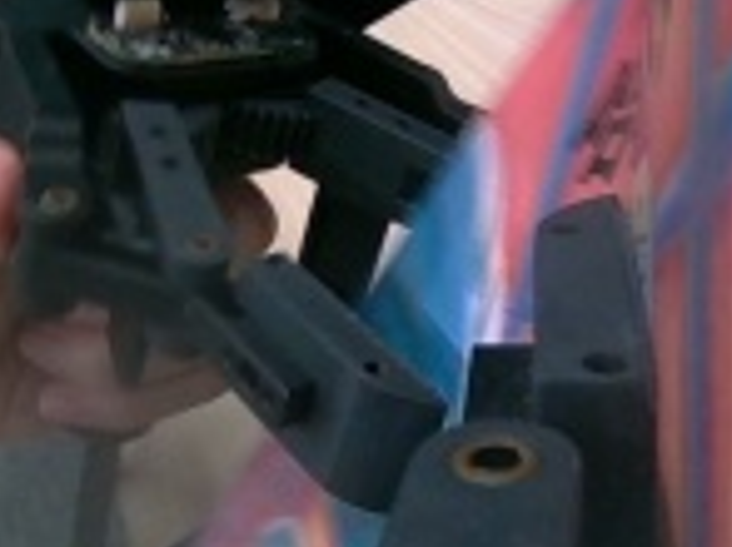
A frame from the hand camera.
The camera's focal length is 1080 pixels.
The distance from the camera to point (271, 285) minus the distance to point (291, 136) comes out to -6.2 cm.
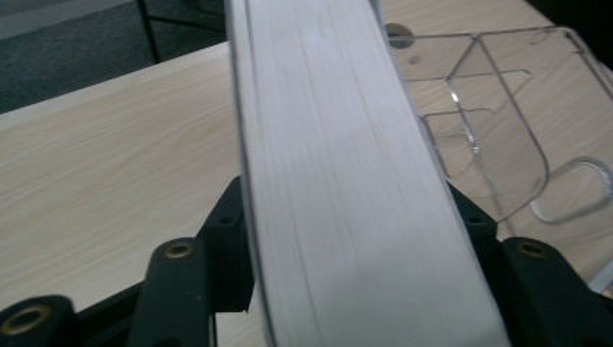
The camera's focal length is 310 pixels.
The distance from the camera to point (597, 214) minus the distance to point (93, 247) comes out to 7.1 cm.
